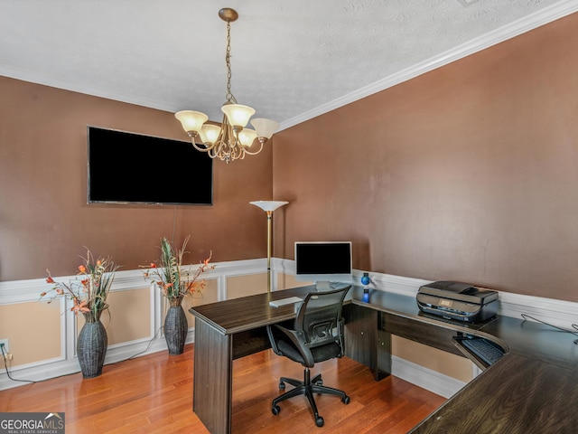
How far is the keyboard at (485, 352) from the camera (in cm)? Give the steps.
Opposite edges: (466, 337), (497, 360)
True span ≈ 22.7 cm
Span in pixels = √((497 − 466)² + (360 − 337)²) = 39 px
Focal length ≈ 310 px
Distance from the camera = focal length × true span / span in pixels = 310 × 22.7 / 39 = 180.4 cm
